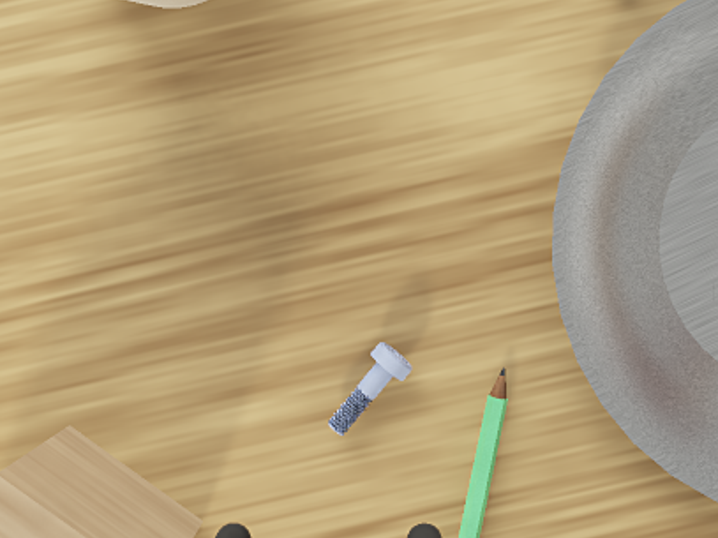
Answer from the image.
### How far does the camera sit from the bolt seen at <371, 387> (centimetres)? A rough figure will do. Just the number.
32

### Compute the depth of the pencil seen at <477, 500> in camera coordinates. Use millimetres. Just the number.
328

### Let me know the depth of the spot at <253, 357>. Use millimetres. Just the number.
335

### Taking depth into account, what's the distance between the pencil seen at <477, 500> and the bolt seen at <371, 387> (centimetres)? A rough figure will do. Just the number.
6

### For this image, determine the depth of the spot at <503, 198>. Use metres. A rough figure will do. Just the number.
0.33

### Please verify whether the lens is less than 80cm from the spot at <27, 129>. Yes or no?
yes

